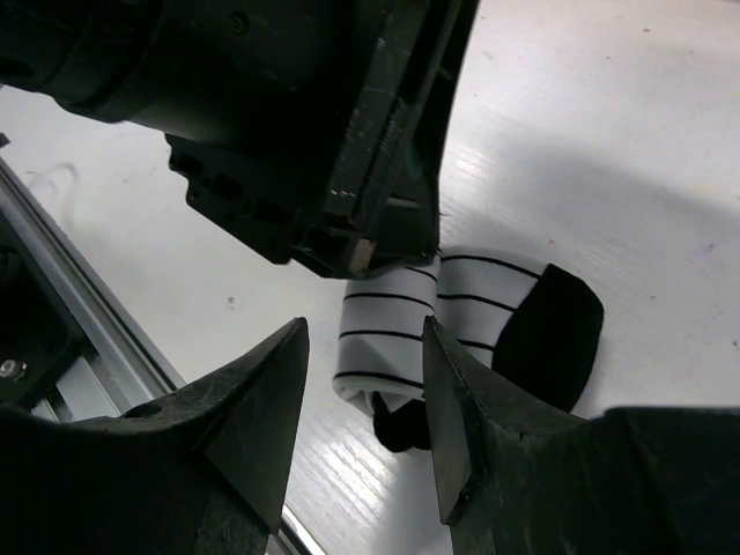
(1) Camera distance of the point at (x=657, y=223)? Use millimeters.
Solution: 185 mm
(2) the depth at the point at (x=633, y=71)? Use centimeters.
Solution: 21.8 cm
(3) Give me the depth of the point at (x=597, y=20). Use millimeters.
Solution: 238 mm
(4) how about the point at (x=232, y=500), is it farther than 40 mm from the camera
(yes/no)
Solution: Yes
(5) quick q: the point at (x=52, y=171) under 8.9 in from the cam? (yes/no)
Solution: No
